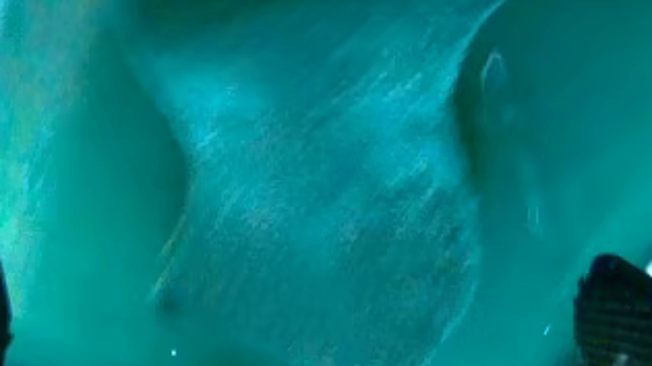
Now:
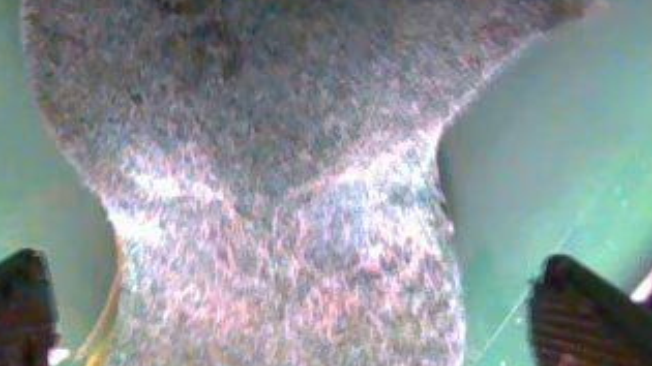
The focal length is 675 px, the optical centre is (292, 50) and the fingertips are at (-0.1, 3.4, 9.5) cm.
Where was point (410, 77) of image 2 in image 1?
[417, 15]
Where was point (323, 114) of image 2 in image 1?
[342, 44]
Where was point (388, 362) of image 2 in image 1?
[407, 279]
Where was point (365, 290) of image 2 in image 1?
[384, 211]
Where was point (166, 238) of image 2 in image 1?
[217, 154]
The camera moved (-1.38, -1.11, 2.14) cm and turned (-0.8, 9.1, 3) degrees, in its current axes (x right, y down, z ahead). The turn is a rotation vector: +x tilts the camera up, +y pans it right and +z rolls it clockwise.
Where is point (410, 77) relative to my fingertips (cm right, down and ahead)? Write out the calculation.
In image 1: (417, 15)
Lens distortion: small
Without the rotation = (417, 15) rotated by (0.8, -9.1, -3) degrees = (306, 3)
Shift in x = 306 - 410 = -104 px
Pixels from centre = 306 - 292 = 14 px
Depth = (focal length · move right - pixels from centre · move ahead) / shift = (675 · (-1.38) - 14 · 2.14) / (-104) = (-931.5 - 29.96) / (-104) = -961.46 / (-104) = 9.2 cm
Right of the camera = (x - centre x) · depth / focal length = (410 - 292) · 9.2 / 675 = 1.6 cm
Down from the camera = (y - centre y) · depth / focal length = (77 - 50) · 9.2 / 675 = 0.4 cm
Offset = (right, down, depth) - fingertips = (1.6, 0.4, 9.2) - (-0.1, 3.4, 9.5) = (1.7, -3.0, -0.3) cm
Is that point where the fingertips would close? no
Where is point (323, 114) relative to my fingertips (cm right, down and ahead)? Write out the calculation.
In image 1: (342, 44)
Lens distortion: small
Without the rotation = (342, 44) rotated by (0.8, -9.1, -3) degrees = (234, 35)
Shift in x = 234 - 323 = -89 px
Pixels from centre = 234 - 292 = -58 px
Depth = (focal length · move right - pixels from centre · move ahead) / shift = (675 · (-1.38) - (-58) · 2.14) / (-89) = (-931.5 - (-124.12)) / (-89) = -807.38 / (-89) = 9.1 cm
Right of the camera = (x - centre x) · depth / focal length = (323 - 292) · 9.1 / 675 = 0.4 cm
Down from the camera = (y - centre y) · depth / focal length = (114 - 50) · 9.1 / 675 = 0.9 cm
Offset = (right, down, depth) - fingertips = (0.4, 0.9, 9.1) - (-0.1, 3.4, 9.5) = (0.5, -2.5, -0.4) cm
Is that point where the fingertips would close? no
